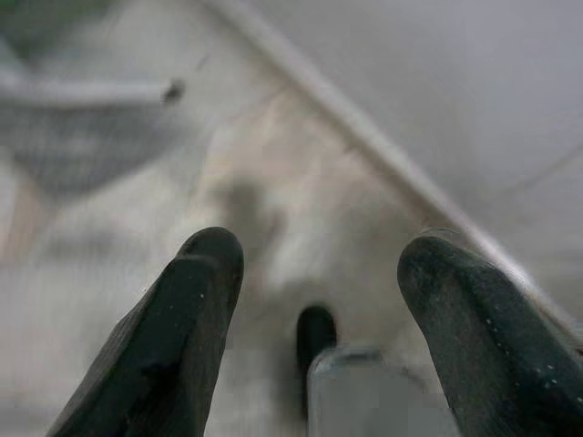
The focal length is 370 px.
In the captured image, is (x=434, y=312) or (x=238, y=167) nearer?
(x=434, y=312)

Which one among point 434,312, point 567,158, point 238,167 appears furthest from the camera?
point 238,167

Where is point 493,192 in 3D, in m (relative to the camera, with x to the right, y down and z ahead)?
(0.265, -0.033, 0.494)

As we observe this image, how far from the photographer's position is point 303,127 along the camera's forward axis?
2.467 ft

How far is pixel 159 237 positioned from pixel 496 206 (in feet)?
1.88

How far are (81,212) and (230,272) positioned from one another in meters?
0.76

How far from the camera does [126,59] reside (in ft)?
2.79

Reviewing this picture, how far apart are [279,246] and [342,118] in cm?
25.8

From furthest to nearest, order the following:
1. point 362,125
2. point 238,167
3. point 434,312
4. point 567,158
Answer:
point 238,167 → point 362,125 → point 567,158 → point 434,312

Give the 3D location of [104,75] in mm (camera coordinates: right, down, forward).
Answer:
(-435, -326, 844)

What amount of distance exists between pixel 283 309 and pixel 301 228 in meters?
0.16

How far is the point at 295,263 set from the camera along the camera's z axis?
697 millimetres

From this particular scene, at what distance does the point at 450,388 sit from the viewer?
0.248 feet

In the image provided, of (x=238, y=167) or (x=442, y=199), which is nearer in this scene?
(x=442, y=199)

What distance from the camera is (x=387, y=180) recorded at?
2.236 feet

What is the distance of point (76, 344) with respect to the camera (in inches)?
26.24

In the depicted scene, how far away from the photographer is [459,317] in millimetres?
71

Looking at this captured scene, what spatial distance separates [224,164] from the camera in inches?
29.27

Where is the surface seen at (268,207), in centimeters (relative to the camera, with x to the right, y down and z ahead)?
(-5.1, -2.0, 72.0)

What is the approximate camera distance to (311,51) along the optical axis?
0.55m

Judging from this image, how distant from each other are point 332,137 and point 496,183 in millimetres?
322

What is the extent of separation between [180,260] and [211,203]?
26.05 inches

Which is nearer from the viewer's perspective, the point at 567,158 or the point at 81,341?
the point at 567,158
